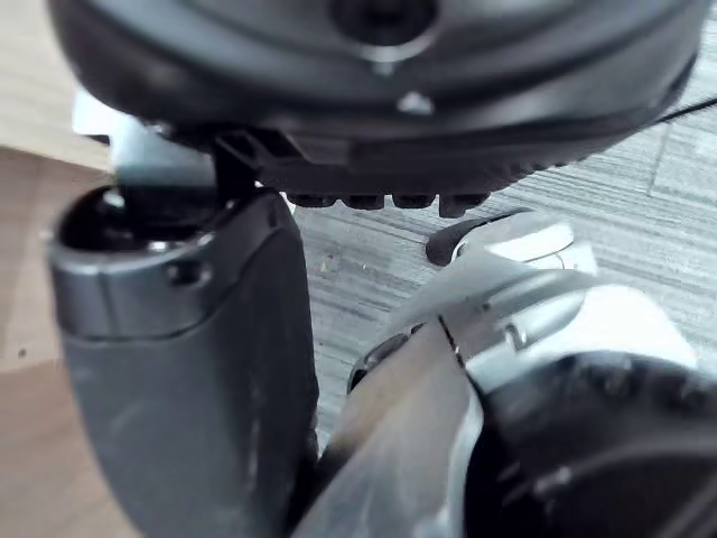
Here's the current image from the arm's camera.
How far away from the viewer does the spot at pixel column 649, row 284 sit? about 52.8 cm
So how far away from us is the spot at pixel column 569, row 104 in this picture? about 4.9 cm
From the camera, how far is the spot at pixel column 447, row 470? about 6.9 cm
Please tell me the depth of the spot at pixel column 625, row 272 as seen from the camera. about 53.4 cm
